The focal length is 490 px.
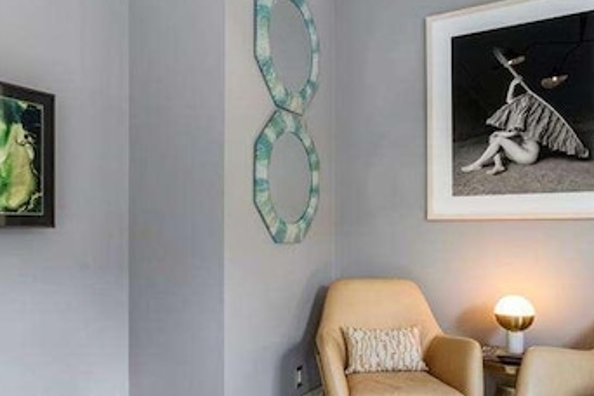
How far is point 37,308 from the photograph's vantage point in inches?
79.5

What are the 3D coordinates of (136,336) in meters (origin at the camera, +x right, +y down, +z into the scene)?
(-0.84, 0.72, 2.44)

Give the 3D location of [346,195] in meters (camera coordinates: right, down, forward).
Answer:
(0.31, -0.01, 3.26)

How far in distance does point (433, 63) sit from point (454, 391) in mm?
1856

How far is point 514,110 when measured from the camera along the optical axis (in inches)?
111

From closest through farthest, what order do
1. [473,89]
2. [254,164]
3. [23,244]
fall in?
[23,244] → [254,164] → [473,89]

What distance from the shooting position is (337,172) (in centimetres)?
330

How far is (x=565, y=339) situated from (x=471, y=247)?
662mm

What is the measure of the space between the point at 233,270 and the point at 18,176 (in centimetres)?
100

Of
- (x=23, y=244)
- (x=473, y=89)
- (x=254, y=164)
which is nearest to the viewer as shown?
(x=23, y=244)

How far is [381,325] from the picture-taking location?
108 inches

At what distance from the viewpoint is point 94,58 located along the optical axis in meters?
2.38

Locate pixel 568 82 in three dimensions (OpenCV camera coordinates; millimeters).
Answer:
(1390, -583, 2707)

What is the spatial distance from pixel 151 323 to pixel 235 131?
105 cm

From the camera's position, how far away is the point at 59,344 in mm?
2108

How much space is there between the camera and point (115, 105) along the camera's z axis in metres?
2.49

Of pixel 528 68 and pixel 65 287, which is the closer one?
pixel 65 287

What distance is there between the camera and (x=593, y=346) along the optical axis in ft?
8.47

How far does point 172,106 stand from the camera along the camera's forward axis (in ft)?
7.93

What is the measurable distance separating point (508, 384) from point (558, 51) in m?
1.74

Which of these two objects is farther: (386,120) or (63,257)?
(386,120)

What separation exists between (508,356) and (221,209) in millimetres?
1599
